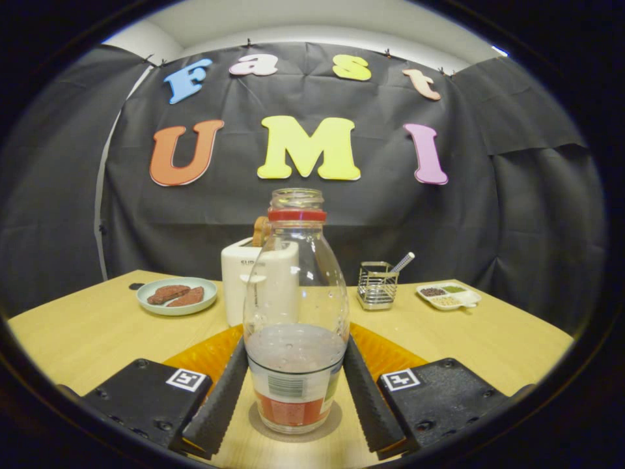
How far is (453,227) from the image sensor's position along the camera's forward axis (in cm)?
69.7

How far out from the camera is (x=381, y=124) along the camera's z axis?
677 millimetres

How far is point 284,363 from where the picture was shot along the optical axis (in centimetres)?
8.8

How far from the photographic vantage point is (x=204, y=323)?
0.980 feet

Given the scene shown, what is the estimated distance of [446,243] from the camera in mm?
696

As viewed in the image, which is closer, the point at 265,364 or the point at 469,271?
the point at 265,364

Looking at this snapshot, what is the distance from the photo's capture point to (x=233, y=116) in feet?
2.097

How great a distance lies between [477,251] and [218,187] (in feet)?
3.449

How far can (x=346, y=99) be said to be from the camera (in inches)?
26.41

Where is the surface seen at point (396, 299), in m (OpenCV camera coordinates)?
(0.181, 0.155, 0.410)

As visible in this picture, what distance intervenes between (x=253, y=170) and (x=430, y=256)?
2.293 feet

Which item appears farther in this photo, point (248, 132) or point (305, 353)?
point (248, 132)

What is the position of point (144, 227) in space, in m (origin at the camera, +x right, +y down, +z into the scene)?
(-0.617, -0.039, 0.610)

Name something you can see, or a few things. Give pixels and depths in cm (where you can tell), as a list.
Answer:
- wire holder (377,286)
- table (87,333)
- white toaster (237,280): 28.7 cm
- bottle (295,312): 9.6 cm
- divided dish (449,296): 40.7 cm
- plate (177,296): 38.5 cm

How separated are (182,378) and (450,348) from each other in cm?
33.4

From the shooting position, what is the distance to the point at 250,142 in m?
0.642

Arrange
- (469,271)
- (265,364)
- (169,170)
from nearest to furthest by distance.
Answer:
1. (265,364)
2. (169,170)
3. (469,271)

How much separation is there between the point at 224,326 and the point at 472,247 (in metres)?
0.920
